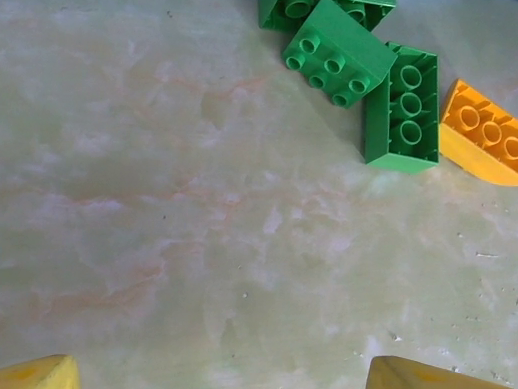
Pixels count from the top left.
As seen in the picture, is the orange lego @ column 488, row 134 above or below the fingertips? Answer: above
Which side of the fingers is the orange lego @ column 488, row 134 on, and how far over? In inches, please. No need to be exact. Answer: 6 right
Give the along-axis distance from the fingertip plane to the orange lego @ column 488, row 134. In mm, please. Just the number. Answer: 155
